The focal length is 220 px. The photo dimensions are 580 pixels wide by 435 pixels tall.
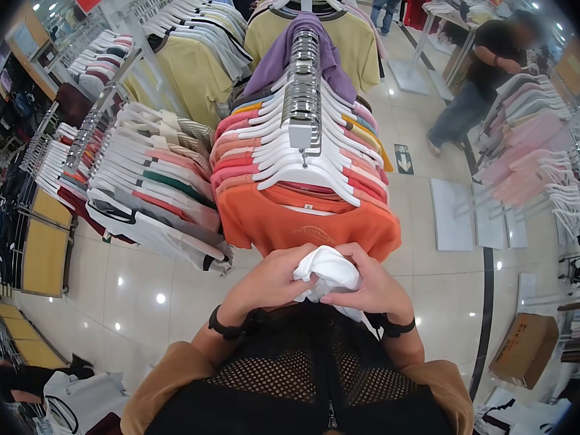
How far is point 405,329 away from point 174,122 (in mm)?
702

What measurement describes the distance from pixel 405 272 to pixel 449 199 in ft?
2.292

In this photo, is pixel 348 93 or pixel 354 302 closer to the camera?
pixel 354 302

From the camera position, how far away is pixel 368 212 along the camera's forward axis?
394 mm

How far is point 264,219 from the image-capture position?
0.532 m

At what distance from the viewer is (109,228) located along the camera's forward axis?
62.2 cm

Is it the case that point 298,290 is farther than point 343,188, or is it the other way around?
point 343,188

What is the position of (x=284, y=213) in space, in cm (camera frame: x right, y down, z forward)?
(-1.3, -1.0, 50.7)

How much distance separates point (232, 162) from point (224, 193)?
68 millimetres

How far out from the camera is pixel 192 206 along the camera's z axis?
51.5cm

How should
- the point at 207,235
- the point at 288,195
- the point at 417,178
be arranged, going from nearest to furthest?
the point at 288,195, the point at 207,235, the point at 417,178

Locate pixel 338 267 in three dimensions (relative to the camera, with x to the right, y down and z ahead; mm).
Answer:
(67, 70, 303)

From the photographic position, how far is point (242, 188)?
16.86 inches

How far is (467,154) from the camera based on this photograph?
153.0 centimetres

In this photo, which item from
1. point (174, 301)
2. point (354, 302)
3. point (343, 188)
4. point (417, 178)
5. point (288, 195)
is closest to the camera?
point (354, 302)

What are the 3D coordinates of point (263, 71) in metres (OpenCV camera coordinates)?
(-0.060, -0.336, 0.433)

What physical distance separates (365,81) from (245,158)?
496 millimetres

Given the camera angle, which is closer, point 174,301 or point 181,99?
point 181,99

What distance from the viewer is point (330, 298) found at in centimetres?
30.7

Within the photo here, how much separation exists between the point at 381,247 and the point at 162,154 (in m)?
0.579

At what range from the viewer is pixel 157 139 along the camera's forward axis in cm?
45.1

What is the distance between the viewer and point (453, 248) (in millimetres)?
1363

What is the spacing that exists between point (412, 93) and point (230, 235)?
7.411 ft
